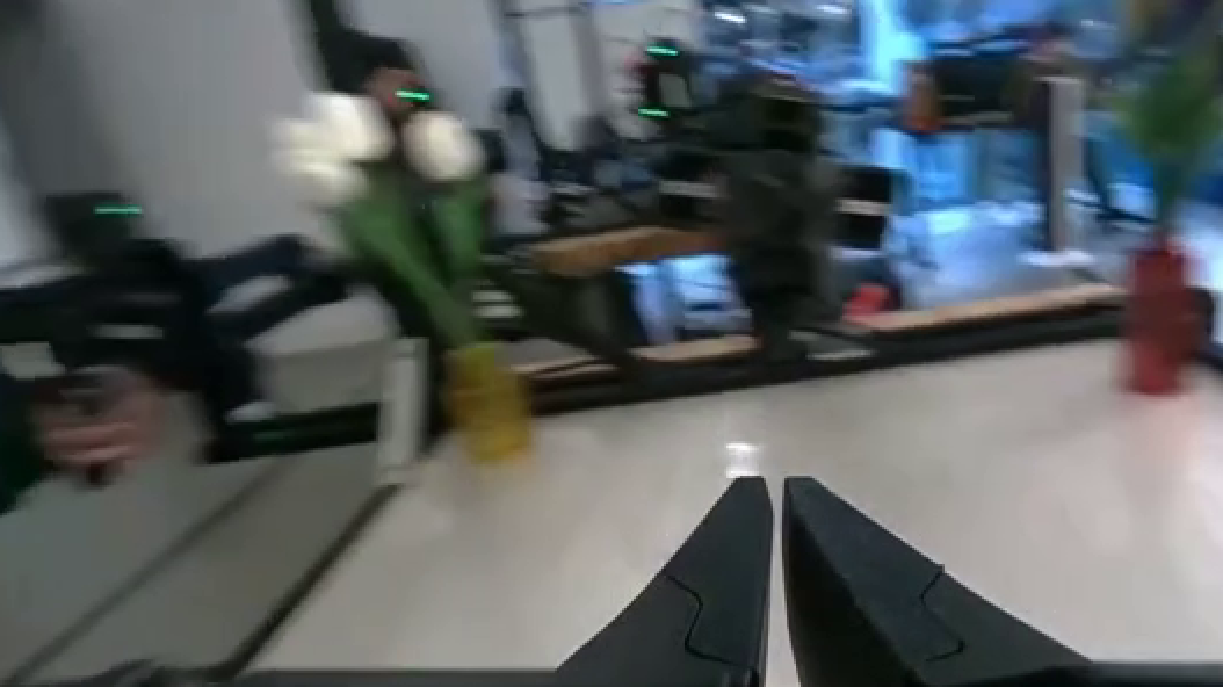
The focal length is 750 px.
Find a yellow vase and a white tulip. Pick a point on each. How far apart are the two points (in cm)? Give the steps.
Yellow vase: at (486, 402), depth ≈ 69.5 cm
White tulip: at (346, 117), depth ≈ 65.1 cm
Difference across the image ≈ 27.2 cm
Depth difference = 69.5 − 65.1 = 4.4 cm
Total distance = √(difference across the image² + depth difference²) = √(27.2² + 4.4²) = 27.6 cm
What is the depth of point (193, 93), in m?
3.163
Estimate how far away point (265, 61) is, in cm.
313.0
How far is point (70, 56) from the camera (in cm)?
311.8
